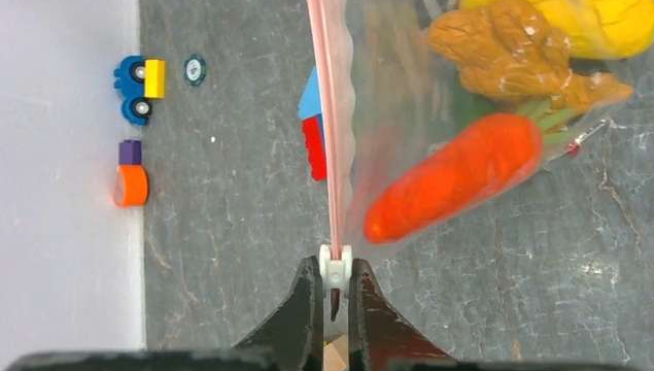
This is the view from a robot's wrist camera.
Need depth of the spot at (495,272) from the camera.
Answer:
39.1 centimeters.
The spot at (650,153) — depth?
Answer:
32.4 centimeters.
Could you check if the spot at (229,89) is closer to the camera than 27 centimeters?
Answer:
No.
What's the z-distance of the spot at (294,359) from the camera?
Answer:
6.9 centimeters.
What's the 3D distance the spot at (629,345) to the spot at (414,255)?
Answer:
19.2 centimeters.
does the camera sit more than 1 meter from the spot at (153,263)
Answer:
No.
